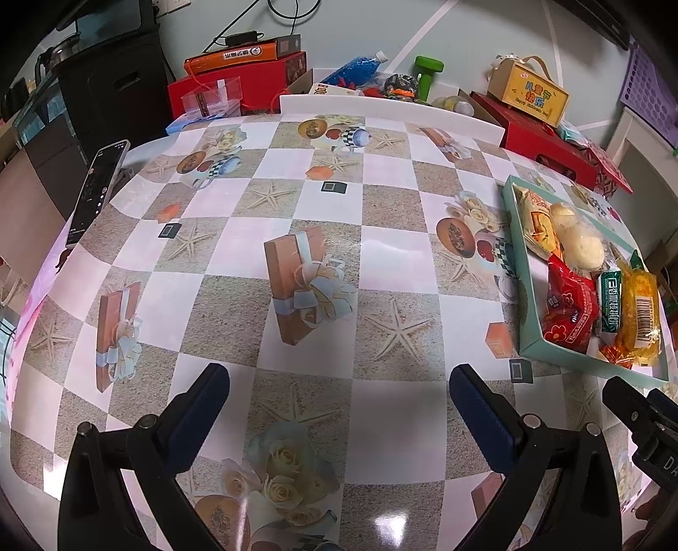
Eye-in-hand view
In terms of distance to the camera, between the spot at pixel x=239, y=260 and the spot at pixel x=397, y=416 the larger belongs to the spot at pixel x=239, y=260.
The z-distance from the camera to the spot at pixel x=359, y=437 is fourteen centimetres.
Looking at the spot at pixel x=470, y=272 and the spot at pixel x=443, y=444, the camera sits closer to the spot at pixel x=443, y=444.
